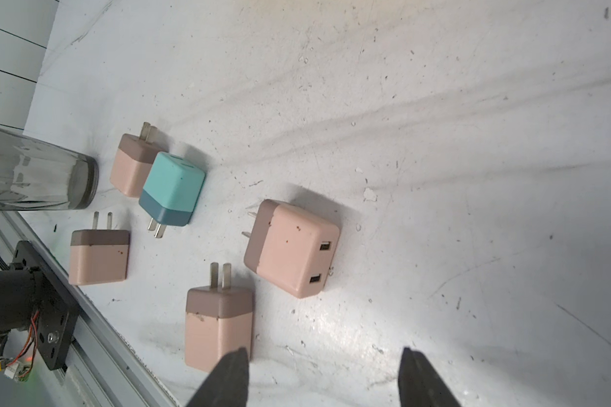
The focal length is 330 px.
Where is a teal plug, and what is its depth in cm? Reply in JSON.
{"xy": [176, 180], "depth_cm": 25.4}
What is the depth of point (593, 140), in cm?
13.7
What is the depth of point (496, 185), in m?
0.15
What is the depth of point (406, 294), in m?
0.17
